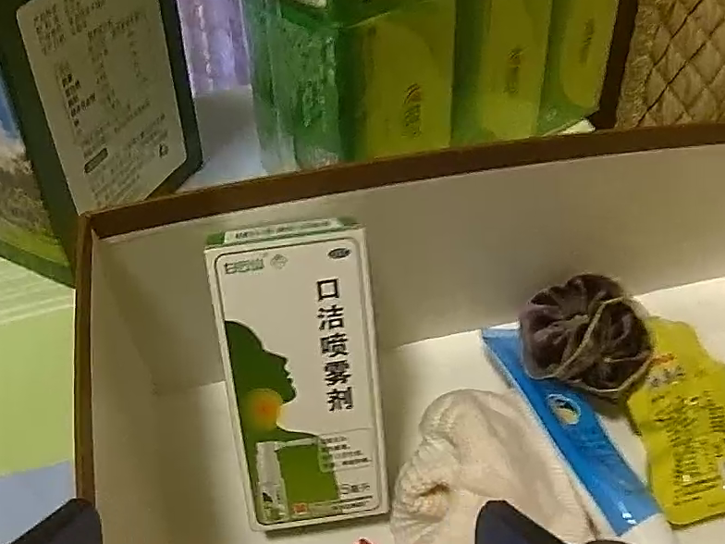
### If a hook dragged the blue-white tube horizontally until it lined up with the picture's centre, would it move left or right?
Left.

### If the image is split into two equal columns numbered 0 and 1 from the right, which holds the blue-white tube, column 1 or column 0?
Column 0.

